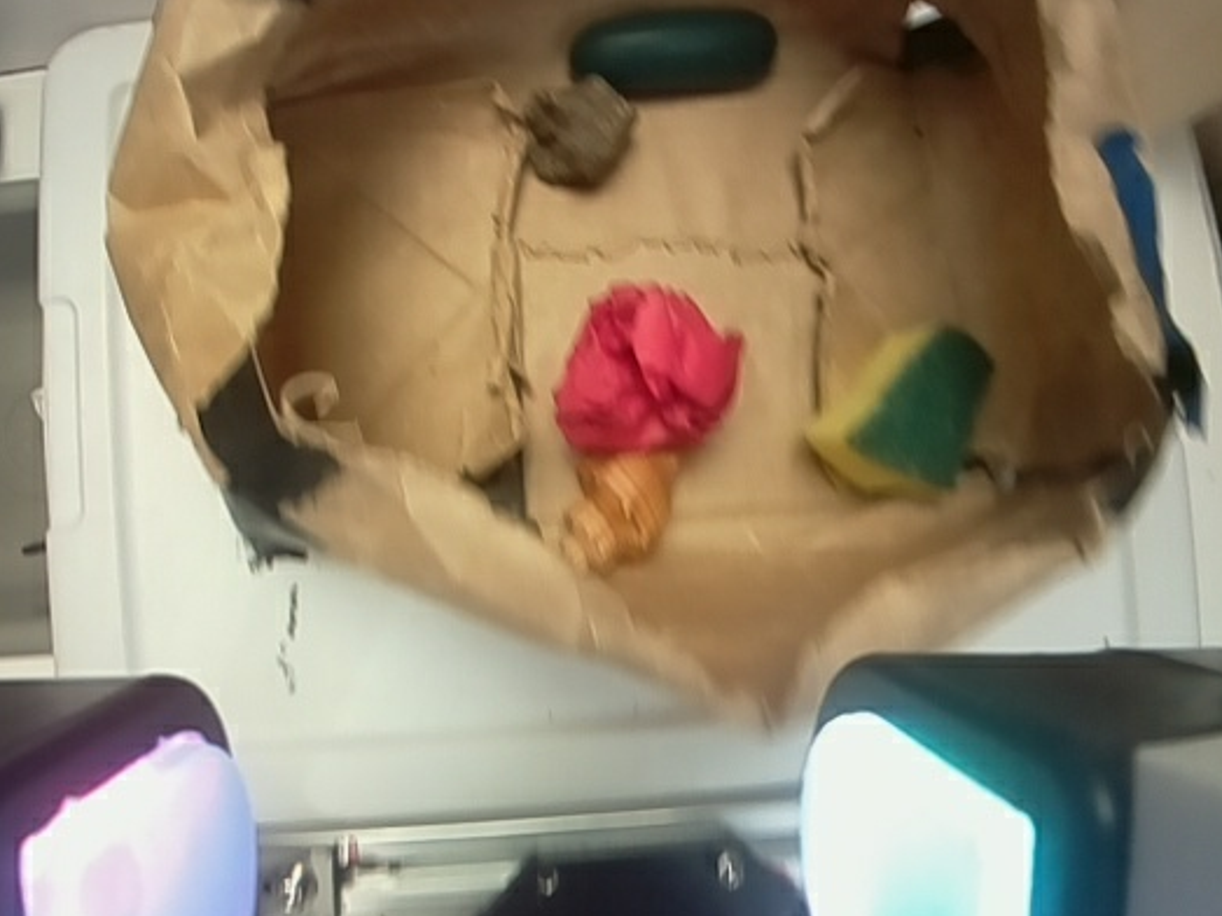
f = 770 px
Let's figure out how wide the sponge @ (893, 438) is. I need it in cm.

About 4.1 cm.

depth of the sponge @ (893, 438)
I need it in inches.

About 8.9 in.

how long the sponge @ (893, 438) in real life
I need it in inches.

About 2.3 in.

